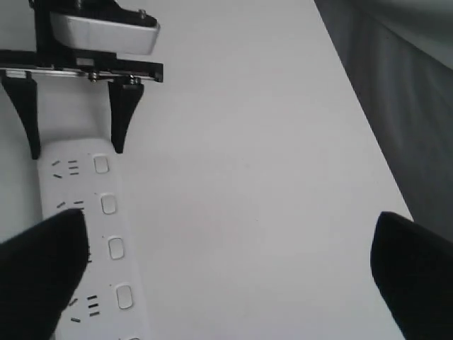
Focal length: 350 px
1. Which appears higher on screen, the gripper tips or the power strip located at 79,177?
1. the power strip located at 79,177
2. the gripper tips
1
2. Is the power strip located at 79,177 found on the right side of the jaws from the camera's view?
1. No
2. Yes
1
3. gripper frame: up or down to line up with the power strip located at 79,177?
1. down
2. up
1
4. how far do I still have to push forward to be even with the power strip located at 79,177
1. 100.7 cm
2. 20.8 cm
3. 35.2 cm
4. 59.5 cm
2
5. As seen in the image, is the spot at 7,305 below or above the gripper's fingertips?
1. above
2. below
2
